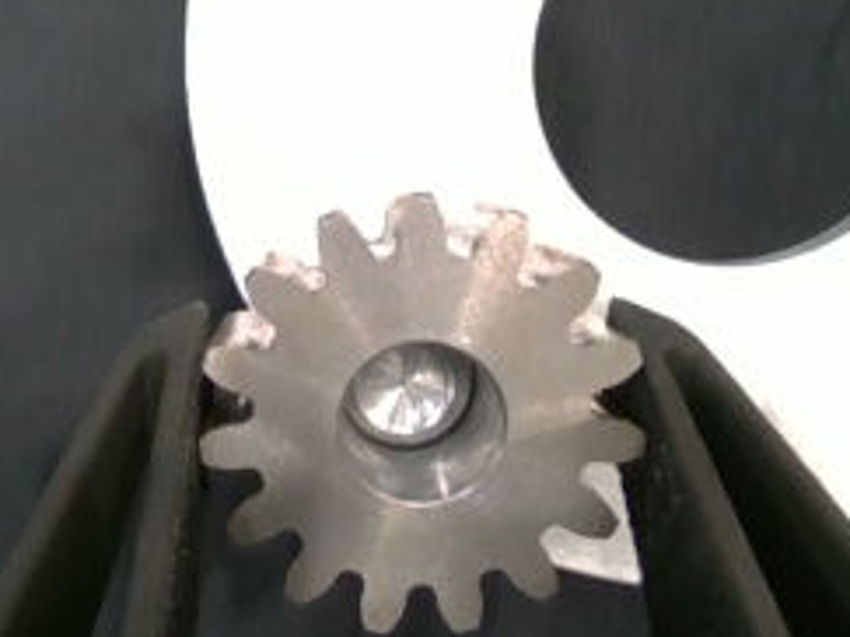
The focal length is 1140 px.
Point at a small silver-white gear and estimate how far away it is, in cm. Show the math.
Location: (418, 355)
Opposite edges: (413, 197), (428, 585)
Size in pixels = √((428 - 413)² + (585 - 197)²) = 388 px
Actual size ≈ 3.7 cm
Distance = focal length · actual size / size in pixels = 1140 · 3.7 / 388 = 10.9 cm
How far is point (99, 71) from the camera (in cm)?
15.3
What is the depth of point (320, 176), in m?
0.147
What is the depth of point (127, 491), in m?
0.099
